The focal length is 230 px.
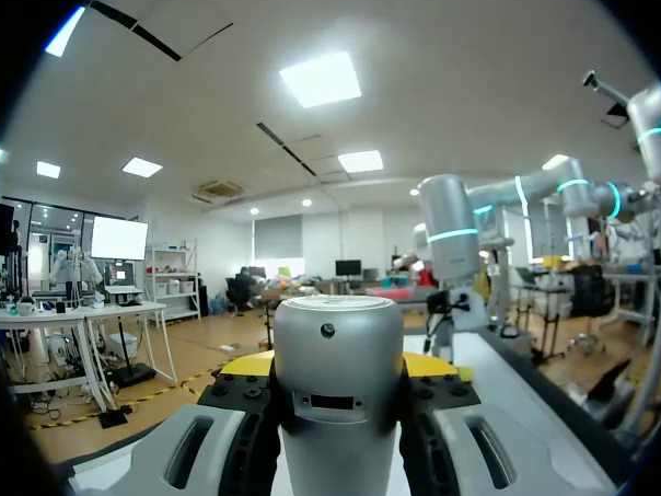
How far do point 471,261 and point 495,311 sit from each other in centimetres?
221.5

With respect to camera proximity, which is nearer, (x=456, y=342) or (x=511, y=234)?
(x=456, y=342)

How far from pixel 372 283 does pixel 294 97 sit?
371.8 cm

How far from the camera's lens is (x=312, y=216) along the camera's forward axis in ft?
17.600

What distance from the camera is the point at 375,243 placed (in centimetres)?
490.2

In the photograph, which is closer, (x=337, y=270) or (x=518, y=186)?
(x=518, y=186)

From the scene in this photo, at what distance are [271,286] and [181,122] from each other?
2.172 m

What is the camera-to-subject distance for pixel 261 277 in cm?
535.2

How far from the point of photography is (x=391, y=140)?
110.00 inches

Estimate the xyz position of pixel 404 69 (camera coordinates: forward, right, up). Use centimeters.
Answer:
(151.0, 61.5, 157.4)

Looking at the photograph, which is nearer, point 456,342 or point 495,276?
point 456,342

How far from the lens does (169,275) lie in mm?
3673

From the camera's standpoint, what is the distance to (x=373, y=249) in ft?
16.075

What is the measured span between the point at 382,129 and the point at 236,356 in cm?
324.7

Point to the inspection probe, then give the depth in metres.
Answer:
(338, 390), 0.065 metres

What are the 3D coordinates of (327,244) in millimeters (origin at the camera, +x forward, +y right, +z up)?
(5186, -61, 73)

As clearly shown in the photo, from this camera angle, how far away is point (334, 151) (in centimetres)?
311.3

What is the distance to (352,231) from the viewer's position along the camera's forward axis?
5.073m
